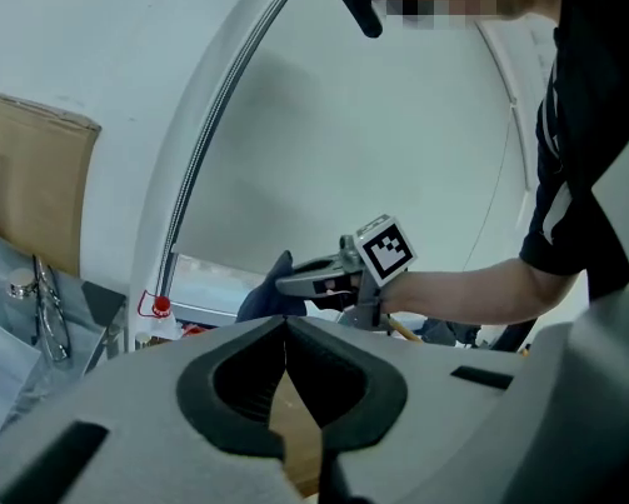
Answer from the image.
Range to the surface at (448, 267)? Use a full sentence.
The distance from the camera to the surface at (448, 267) comes out to 1.099 m.
Is the surface at (198, 90) nearer to the camera than the surface at (163, 257), or the other way round? Use a full sentence.
The nearer to the camera, of the surface at (163, 257) and the surface at (198, 90), is the surface at (198, 90).
Could you estimate how far the surface at (427, 126) is from the camera? Use a full sentence.
From the lens, the surface at (427, 126) is about 0.598 m away.
I'd like the distance from the camera to the surface at (178, 95). Use a full sentence.
From the viewpoint of this photo, the surface at (178, 95) is 0.135 m away.
Could you estimate how far the surface at (450, 164) is from the camera? Use a full sentence.
The surface at (450, 164) has a depth from the camera of 0.747 m.
Report the point-to-point distance between the surface at (427, 126) and the surface at (163, 257). Reply in plain English.
Straight-line distance, the surface at (427, 126) to the surface at (163, 257): 1.000 m.
What depth does the camera see the surface at (188, 206) at? Use a full sentence.
From where the picture was taken, the surface at (188, 206) is about 0.376 m away.
How far is it from the surface at (448, 267) over to the surface at (450, 164)? Use a full sentence.
Measured in 3D, the distance from the surface at (448, 267) to the surface at (450, 164) is 0.632 m.
